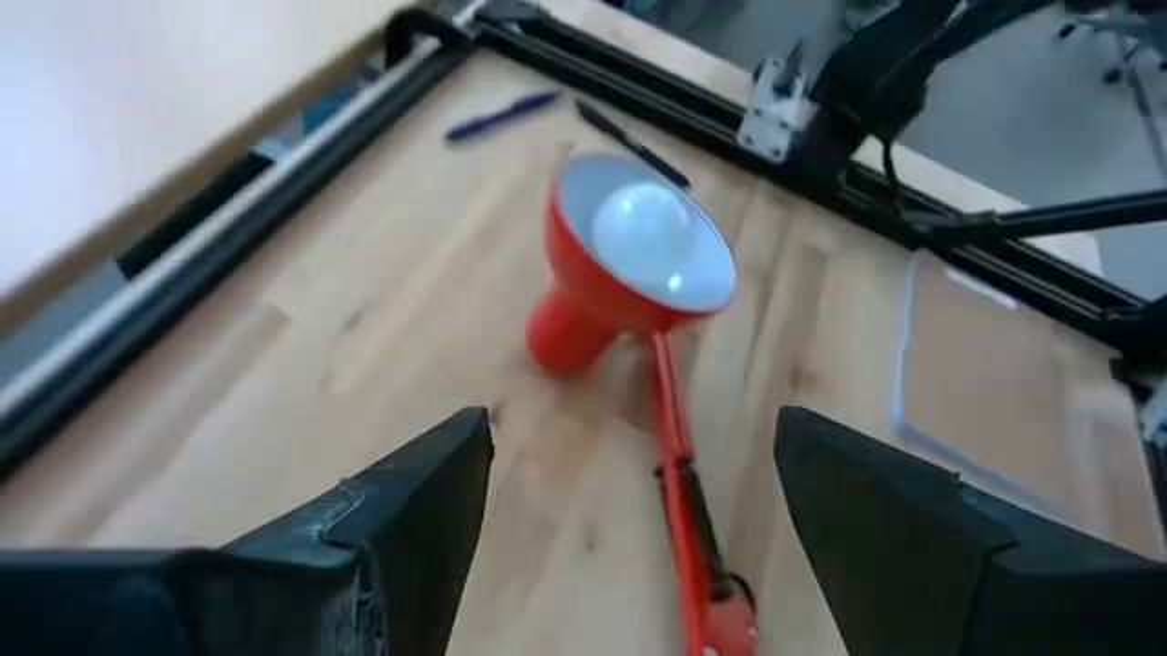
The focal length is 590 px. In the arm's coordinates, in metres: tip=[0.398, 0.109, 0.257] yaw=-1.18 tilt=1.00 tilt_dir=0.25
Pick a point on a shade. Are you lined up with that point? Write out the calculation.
Shade: pixel (639, 237)
Where the gripper would land if lowered vertically: (499, 653)
Offset right in the picture ≈ 0.044 m
Offset up in the picture ≈ 0.183 m
Picture right, in the arm's axes = (cos(yaw), sin(yaw)) = (cos(-1.18), sin(-1.18)) = (0.381, -0.925)
Picture up, in the arm's axes = (-sin(yaw), cos(yaw)) = (0.925, 0.381)
Move = offset right × picture right + offset up × picture up = 0.044 × (0.381, -0.925) + 0.183 × (0.925, 0.381) = (0.186, 0.029) m
New position = tip + move = (0.398, 0.109) + (0.186, 0.029) = (0.584, 0.138) m
Distance to move = √(0.186² + 0.029²) = 0.188 m
Lined up (within 0.02 m)? 0.188 ≥ 0.02, so no
